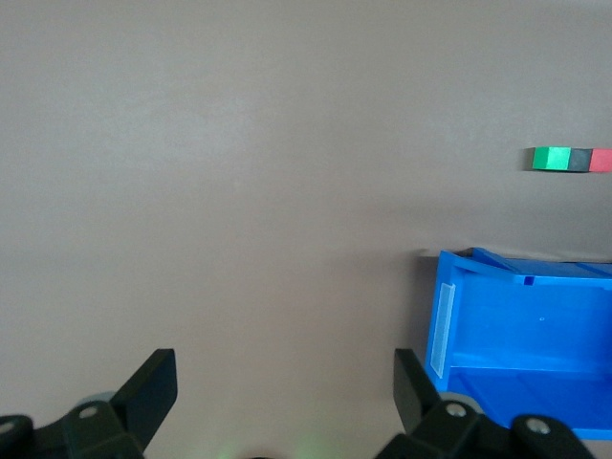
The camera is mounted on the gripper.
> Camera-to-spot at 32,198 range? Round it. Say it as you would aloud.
sixty-one centimetres
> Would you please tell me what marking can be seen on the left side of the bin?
There is a pale, light-coloured strip on it.
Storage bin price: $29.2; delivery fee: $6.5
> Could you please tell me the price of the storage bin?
The storage bin costs $29.2.
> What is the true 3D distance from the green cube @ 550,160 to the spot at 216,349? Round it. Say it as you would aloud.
sixty-four centimetres
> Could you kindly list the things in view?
Blue bin, coloured blocks, black gripper fingers, greyish surface
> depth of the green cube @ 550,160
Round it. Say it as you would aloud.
fifty-seven centimetres
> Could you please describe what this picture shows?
A robot gripper's two black fingers are seen over a plain greyish surface, with an open blue bin and a short row of green, dark and red blocks on the right.
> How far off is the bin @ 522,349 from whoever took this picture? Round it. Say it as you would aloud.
sixty-seven centimetres
